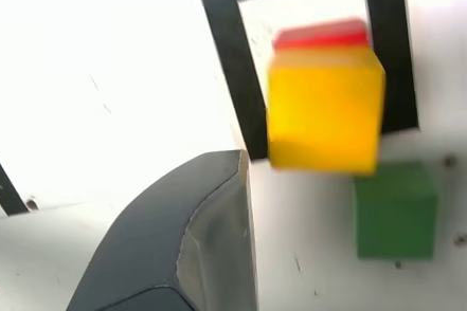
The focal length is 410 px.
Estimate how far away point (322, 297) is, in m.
0.29
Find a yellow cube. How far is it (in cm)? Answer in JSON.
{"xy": [325, 91], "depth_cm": 14.6}
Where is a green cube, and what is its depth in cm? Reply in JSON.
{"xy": [396, 200], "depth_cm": 20.5}
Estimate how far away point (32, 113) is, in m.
0.26
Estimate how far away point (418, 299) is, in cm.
28.2
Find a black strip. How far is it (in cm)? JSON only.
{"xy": [5, 195], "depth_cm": 29.5}
